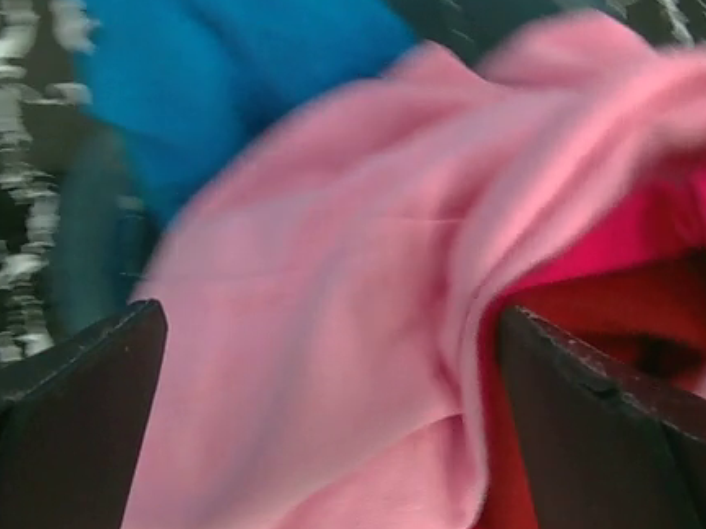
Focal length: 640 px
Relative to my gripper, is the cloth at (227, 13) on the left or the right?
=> Left.
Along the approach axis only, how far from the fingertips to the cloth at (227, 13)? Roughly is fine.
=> 5 inches.
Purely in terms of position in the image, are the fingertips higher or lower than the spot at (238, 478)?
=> Higher.
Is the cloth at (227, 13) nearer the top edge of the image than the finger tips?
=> Yes.
